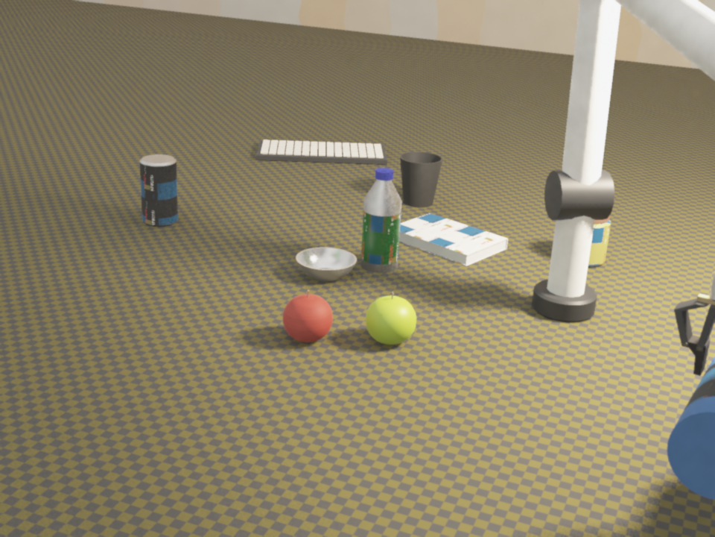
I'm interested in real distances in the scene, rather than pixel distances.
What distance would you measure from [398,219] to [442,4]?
246.8 cm

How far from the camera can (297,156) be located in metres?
2.221

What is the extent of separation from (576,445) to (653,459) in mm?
90

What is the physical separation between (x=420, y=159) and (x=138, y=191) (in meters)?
0.581

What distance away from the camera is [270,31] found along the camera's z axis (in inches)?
154.85

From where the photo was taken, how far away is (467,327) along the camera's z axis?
4.780ft

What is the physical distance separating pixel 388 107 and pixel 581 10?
143.1 centimetres

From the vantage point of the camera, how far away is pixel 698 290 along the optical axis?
5.343 feet

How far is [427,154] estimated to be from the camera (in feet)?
6.530

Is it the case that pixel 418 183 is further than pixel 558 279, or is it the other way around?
pixel 418 183

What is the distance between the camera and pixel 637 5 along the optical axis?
1.196 meters

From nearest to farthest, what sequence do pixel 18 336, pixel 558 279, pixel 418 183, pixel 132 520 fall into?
1. pixel 132 520
2. pixel 18 336
3. pixel 558 279
4. pixel 418 183

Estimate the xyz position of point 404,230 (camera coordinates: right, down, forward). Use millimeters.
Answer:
(85, -69, 1774)

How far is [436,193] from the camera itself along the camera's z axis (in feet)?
6.740

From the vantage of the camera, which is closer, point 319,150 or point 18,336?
point 18,336

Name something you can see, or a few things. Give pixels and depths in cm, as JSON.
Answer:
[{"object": "bottle", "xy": [381, 224], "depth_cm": 160.3}, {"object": "bowl", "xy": [326, 262], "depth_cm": 164.1}]

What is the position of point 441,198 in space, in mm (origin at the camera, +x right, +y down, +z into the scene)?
(176, -147, 2028)

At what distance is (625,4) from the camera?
1234mm
